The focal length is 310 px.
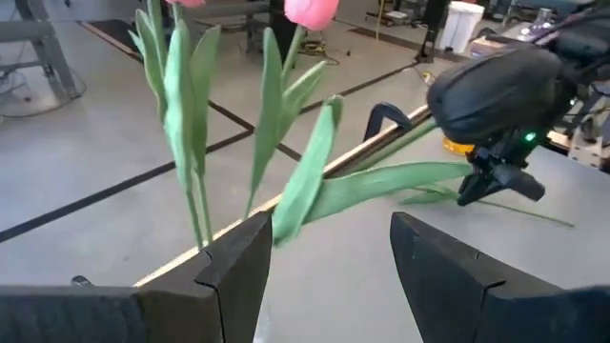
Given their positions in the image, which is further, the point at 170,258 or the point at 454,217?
the point at 170,258

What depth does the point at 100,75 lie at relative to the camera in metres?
2.924

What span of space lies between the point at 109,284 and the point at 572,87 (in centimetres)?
157.1

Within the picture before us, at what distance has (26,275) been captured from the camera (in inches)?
50.52

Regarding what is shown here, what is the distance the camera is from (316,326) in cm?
32.9

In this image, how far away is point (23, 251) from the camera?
54.04 inches

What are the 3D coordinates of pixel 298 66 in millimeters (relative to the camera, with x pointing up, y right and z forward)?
(1234, -93, 3524)

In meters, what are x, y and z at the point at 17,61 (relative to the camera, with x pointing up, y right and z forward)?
(0.925, -2.375, 2.513)

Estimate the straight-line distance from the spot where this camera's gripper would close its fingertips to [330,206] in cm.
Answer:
3.3

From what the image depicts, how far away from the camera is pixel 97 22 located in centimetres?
426.0

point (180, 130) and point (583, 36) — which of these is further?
point (583, 36)

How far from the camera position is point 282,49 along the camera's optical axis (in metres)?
3.338

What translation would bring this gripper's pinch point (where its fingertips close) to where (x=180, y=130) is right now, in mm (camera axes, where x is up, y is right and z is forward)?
(44, -82, 67)

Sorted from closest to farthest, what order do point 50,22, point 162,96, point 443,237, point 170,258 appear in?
point 443,237 < point 162,96 < point 170,258 < point 50,22

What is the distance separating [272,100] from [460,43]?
4.820 meters

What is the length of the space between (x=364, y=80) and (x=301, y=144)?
4.989 feet

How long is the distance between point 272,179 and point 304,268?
1539 mm

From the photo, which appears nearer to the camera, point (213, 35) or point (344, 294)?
point (213, 35)

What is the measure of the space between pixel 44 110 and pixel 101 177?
109.7 cm

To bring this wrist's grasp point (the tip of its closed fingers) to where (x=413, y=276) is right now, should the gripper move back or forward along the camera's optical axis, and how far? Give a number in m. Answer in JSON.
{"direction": "back", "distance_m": 0.022}

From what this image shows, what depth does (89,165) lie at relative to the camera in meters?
1.884

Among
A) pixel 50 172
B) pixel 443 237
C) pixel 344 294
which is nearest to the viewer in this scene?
pixel 443 237

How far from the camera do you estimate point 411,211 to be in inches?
18.93

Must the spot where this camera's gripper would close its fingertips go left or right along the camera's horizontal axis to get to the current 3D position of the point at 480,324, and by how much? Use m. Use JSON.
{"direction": "right", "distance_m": 0.024}

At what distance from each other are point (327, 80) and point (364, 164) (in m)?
2.887

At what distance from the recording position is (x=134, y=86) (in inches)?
110.20

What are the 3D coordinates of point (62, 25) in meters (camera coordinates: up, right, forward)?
(1.960, -3.217, 4.019)
